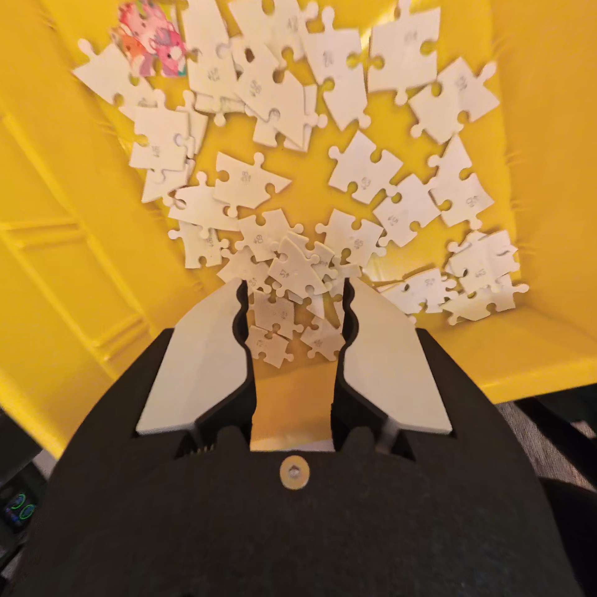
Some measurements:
Query: Compute the depth of the spot at pixel x=119, y=130 in camera coordinates. A rough figure will do.
Result: 13 centimeters
Query: what depth is the yellow bin at x=64, y=290 at
A rough figure will do.
Result: 9 centimeters
Query: How far does the spot at pixel x=556, y=352 lie from the point of view of this shot? A rough figure will do.
Result: 12 centimeters
Query: I'd like the distance from the camera to the spot at pixel x=254, y=57. A rough figure will do.
Result: 12 centimeters
